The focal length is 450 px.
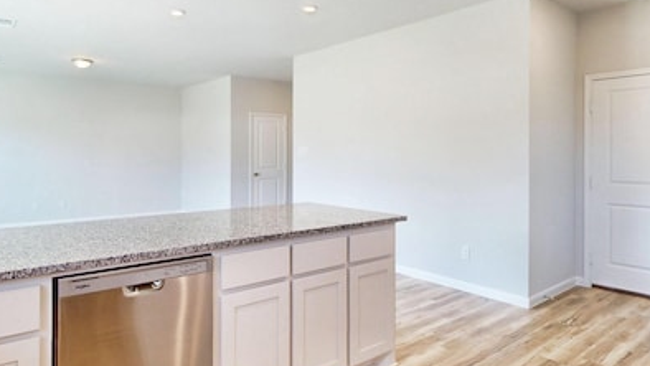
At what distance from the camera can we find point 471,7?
3887 millimetres

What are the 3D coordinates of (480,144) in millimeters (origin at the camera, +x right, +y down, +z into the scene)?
(1365, -348, 3935)

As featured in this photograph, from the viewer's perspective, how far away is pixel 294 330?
7.26 ft

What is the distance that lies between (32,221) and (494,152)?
24.2 ft

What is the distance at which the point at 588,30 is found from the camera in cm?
410

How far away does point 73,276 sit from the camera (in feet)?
5.25

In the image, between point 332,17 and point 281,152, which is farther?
point 281,152

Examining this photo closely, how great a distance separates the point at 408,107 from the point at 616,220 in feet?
6.96

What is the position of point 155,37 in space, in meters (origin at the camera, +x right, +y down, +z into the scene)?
(-1.87, -1.62, 4.86)

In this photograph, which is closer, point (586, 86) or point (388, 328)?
point (388, 328)

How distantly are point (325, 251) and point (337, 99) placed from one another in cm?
334

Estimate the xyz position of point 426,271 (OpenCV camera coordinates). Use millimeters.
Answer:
(990, 850, 4470)

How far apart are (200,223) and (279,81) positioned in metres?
6.15

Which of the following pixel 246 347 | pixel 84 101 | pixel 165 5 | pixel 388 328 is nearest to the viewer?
pixel 246 347

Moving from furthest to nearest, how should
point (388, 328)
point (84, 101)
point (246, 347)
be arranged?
point (84, 101), point (388, 328), point (246, 347)

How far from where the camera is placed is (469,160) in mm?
4036

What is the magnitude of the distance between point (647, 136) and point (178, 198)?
7524mm

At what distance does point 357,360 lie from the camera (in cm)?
248

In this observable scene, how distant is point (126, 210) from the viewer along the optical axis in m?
8.28

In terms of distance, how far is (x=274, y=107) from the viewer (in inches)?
318

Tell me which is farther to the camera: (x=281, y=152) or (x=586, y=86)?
(x=281, y=152)

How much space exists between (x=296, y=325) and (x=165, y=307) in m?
0.66

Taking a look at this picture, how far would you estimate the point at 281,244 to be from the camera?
6.97 ft
